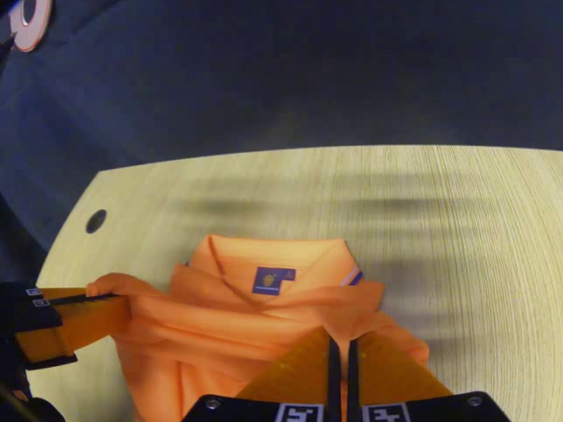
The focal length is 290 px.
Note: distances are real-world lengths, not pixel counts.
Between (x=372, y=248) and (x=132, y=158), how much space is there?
1.575 feet

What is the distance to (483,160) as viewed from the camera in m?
0.28

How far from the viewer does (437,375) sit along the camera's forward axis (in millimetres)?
155

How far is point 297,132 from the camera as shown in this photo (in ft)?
1.13

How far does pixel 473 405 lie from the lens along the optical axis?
4.8 cm

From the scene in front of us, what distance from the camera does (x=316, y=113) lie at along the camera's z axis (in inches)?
12.10

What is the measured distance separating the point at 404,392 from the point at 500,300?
0.18m

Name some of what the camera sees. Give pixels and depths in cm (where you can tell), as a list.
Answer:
- dark cloth wall [344, 65]: 23.4 cm
- orange shirt [232, 328]
- wooden table [519, 257]: 19.0 cm

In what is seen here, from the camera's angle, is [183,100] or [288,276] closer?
[288,276]

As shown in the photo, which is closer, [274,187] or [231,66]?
[231,66]

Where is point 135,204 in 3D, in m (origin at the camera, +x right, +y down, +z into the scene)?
(-0.245, -0.013, 0.424)

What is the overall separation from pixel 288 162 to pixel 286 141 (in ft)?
0.11

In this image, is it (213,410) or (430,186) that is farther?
(430,186)

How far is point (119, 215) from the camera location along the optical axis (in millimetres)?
419

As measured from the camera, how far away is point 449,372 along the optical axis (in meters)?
0.15

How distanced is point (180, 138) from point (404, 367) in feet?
1.41

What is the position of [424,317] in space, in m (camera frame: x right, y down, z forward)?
(0.113, 0.101, 0.192)

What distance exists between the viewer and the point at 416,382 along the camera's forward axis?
77 millimetres
